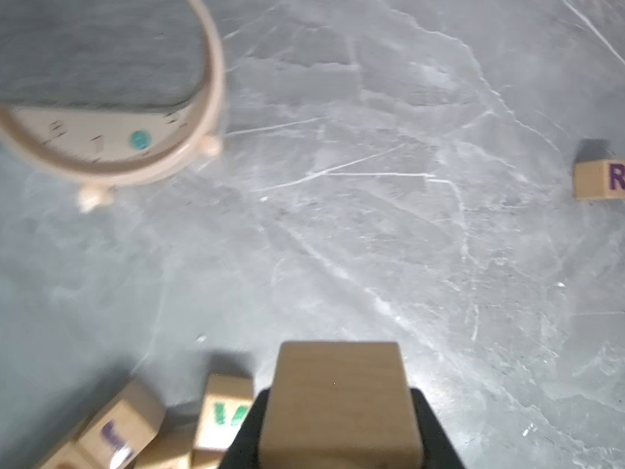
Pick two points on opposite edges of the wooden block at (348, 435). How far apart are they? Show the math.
True span ≈ 3.0 cm
Opposite edges: (261, 435), (419, 435)
Apparent span = 419 - 261 = 158 px
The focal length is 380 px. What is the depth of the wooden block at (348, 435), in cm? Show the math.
Distance = focal length × true span / apparent span = 380 × 3.0 / 158 = 7.2 cm
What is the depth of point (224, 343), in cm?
24.6
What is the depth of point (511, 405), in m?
0.30
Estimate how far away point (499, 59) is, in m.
0.31
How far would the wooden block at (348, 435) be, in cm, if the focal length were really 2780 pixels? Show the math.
Distance = focal length × true span / apparent span = 2780 × 3.0 / 158 = 52.8 cm
